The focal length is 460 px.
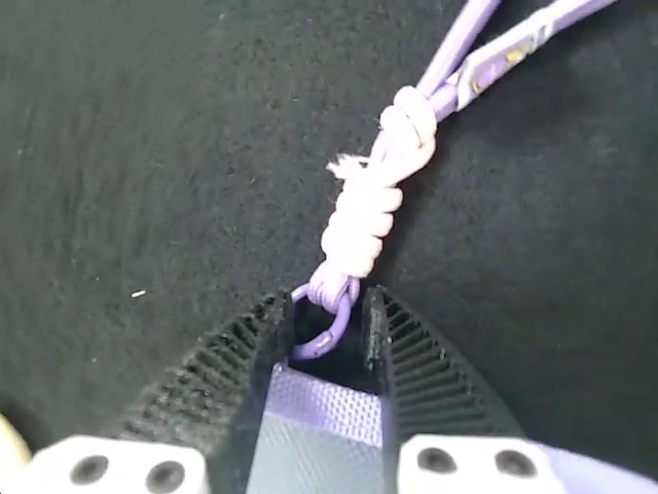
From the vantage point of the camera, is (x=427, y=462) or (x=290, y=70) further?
(x=290, y=70)

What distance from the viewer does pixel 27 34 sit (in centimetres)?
15.8

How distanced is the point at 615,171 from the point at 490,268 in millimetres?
46

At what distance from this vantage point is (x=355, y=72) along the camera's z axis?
0.148m

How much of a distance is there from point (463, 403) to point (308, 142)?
93 mm

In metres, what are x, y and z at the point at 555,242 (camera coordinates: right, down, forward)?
(0.065, -0.002, 0.140)

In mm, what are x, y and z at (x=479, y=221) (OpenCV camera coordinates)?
(44, -8, 144)

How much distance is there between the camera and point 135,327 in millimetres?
154

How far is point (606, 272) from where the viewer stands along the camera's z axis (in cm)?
13.8

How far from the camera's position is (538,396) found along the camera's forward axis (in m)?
0.140

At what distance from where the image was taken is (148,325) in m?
0.154

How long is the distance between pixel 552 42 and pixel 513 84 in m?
0.016

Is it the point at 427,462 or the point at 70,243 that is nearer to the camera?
the point at 427,462

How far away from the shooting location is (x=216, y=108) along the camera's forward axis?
0.154m

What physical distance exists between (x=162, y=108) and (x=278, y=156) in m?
0.042

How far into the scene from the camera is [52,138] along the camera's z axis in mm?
154

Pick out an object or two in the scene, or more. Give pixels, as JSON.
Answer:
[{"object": "knotted lavender cord", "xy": [375, 211]}, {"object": "small purple ring", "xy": [341, 320]}]
